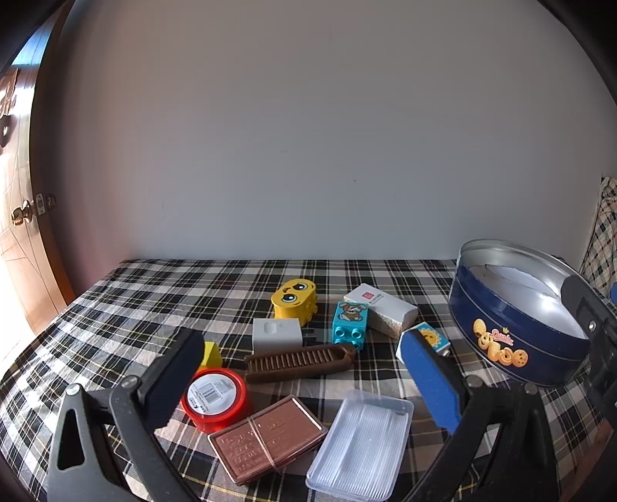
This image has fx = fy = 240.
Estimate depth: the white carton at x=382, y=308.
Approximately 0.243 metres

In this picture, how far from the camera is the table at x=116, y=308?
Approximately 0.290 metres

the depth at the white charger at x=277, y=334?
Approximately 0.219 metres

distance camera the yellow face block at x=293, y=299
Approximately 0.258 metres

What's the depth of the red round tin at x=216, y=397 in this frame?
Approximately 0.151 metres

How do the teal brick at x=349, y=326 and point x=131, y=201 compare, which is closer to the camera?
The teal brick at x=349, y=326

